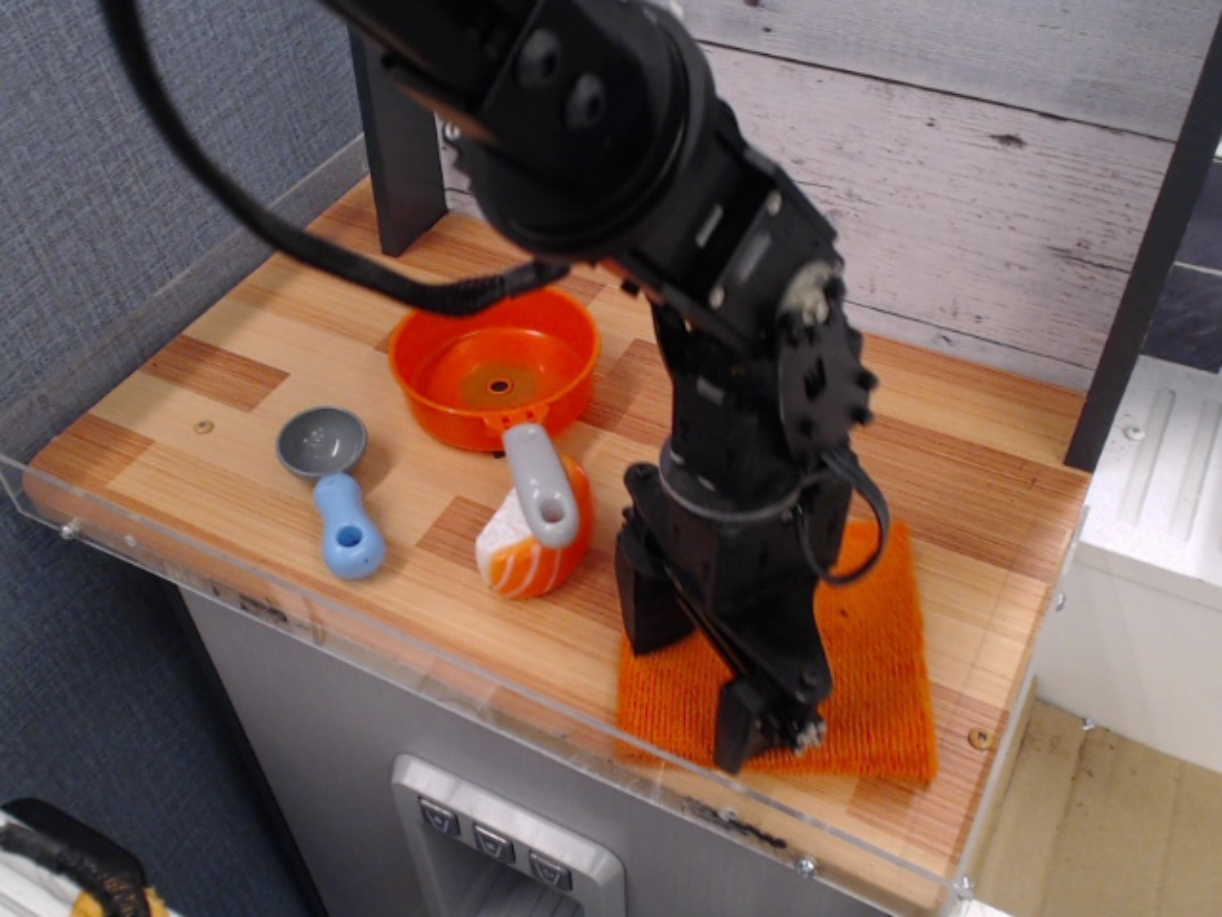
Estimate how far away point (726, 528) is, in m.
0.31
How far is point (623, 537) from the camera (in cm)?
37.9
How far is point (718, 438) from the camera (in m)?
0.30
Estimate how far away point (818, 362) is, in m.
0.28
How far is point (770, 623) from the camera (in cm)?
33.4
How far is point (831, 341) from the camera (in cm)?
27.4
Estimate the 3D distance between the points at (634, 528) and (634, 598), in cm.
2.4
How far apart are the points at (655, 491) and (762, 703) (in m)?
0.08
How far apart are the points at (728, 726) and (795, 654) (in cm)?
3.6
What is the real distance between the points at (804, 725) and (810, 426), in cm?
9.3
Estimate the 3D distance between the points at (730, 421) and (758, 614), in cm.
7.3
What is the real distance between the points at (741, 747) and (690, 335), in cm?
12.5
